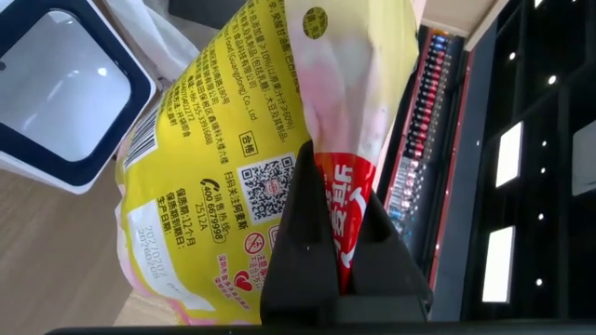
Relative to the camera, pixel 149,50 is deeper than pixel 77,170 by 4.3 cm.
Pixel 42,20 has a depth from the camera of 14.8 cm.
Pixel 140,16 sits 20.2 cm from the camera.
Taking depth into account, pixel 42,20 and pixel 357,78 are 17.0 cm apart.
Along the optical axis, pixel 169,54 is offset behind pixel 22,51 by 9.0 cm.
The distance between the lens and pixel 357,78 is 6.7 cm.
